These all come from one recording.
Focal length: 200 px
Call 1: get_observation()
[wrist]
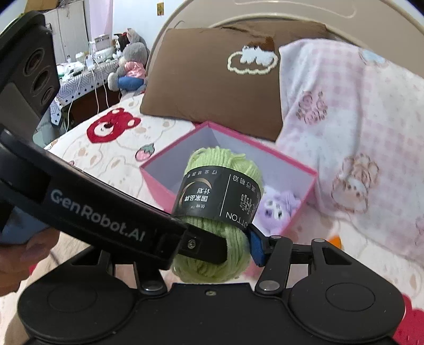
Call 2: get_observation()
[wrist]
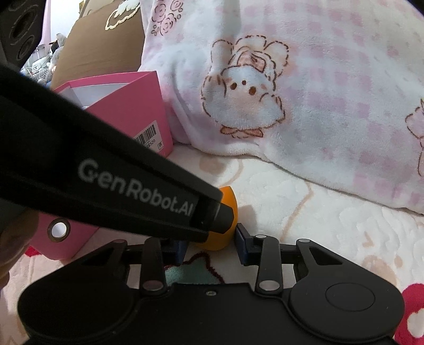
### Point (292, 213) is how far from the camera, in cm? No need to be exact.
16

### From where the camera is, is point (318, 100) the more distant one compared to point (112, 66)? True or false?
false

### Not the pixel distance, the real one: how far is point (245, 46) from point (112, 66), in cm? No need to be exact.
31

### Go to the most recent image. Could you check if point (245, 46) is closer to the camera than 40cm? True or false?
true

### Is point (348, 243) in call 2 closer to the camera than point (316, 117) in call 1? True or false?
true

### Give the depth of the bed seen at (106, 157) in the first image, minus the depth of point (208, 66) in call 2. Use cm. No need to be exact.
37

